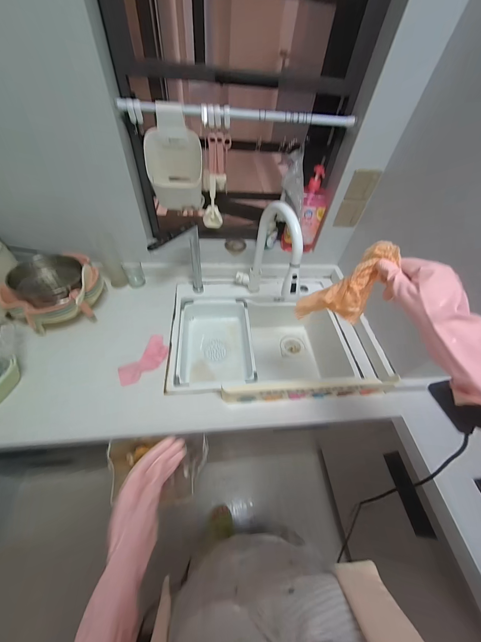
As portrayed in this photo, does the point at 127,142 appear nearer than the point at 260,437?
Yes

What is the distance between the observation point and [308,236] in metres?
0.86

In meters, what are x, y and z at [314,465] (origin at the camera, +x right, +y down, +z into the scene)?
(0.384, 0.747, 1.195)

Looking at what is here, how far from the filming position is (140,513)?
303mm

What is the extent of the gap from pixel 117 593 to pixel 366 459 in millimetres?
979

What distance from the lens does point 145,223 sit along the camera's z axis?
2.653 feet

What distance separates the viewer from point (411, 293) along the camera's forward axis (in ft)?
1.02

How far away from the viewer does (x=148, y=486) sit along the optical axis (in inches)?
12.48

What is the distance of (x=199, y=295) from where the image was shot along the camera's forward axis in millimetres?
921

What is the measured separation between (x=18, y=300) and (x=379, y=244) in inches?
35.40

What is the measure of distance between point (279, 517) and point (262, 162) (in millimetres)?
1482

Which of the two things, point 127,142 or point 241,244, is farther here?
point 241,244

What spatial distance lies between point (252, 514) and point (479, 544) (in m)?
0.90

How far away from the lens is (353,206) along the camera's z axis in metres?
0.79

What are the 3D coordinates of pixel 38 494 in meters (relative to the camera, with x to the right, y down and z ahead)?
(-1.065, 0.912, 1.220)

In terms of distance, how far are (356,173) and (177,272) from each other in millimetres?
703

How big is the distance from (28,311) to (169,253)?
47.1 cm

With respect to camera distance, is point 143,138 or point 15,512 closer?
point 143,138

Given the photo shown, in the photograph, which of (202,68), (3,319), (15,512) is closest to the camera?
(202,68)

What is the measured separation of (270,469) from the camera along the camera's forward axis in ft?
3.96

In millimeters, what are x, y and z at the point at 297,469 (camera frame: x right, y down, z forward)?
(292, 767, 1194)

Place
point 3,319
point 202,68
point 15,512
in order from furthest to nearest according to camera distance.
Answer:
1. point 15,512
2. point 3,319
3. point 202,68

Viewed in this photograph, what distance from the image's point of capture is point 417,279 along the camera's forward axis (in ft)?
1.03
